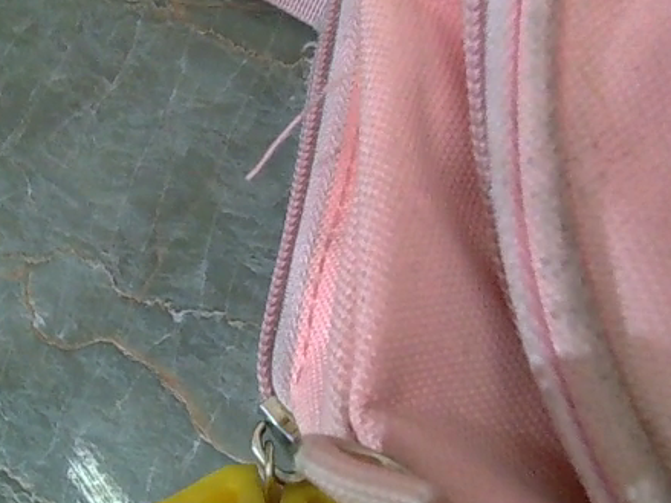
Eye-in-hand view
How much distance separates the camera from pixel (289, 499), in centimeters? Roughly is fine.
8
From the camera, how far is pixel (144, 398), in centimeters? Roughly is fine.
14
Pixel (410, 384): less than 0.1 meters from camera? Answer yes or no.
Yes
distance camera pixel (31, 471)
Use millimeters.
140
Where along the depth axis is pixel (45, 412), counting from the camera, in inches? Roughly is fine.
6
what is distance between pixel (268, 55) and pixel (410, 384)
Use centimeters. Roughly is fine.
12
